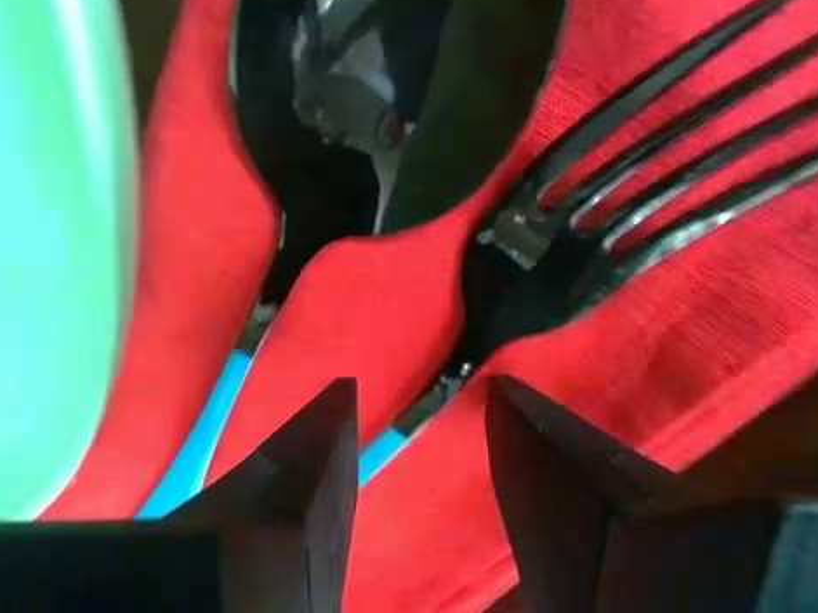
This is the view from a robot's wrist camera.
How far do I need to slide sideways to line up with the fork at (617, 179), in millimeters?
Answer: Right by 26 millimeters
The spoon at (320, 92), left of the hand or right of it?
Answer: Left
